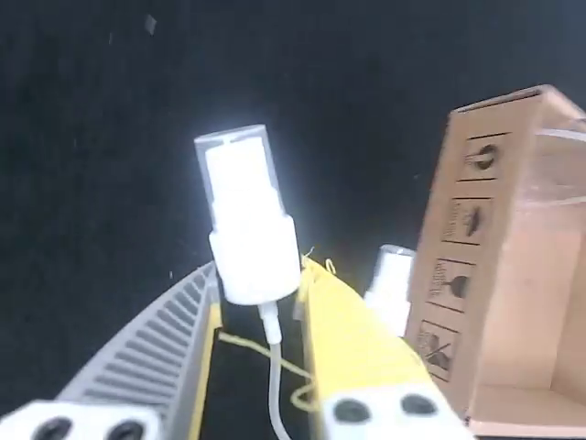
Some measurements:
farther object (the spot at 129,350 | the spot at 280,185) ... The spot at 280,185
foreground pick, the spot at 336,104 vs the spot at 31,69 ... The spot at 31,69
more remote of the spot at 207,47 and the spot at 147,373 ... The spot at 207,47
the spot at 230,397 z distance from camera ... 7.2 inches
distance from the spot at 31,69 to the spot at 129,350 ... 4.5 inches
